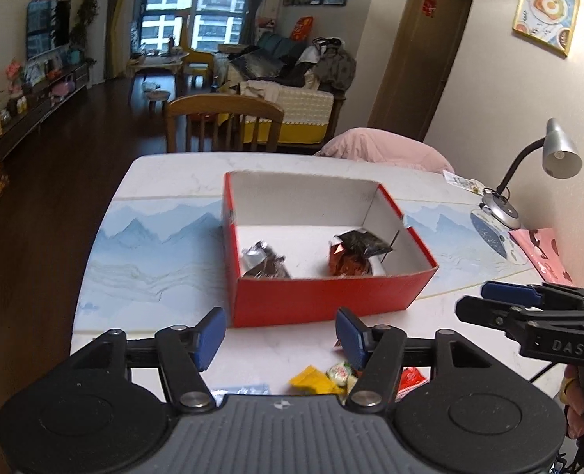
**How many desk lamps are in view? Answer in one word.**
One

**Could you estimate how far the wooden chair at (224, 112) is from the camera? Reply in plain English.**
The wooden chair at (224, 112) sits about 1.01 m away.

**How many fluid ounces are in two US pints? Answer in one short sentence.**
Two US pints are 32 US fluid ounces.

**How far from the camera would you say the red box at (323, 299) is? Reply in plain English.**
That's 0.35 m.

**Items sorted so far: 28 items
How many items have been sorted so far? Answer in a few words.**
28 items

**What distance separates the spot at (160, 178) from the camera? Reply in plain English.**
It's roughly 0.57 m from the lens.

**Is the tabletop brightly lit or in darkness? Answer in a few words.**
It is brightly lit.

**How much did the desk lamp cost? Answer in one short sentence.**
I can't tell the lamp's price from the photo.

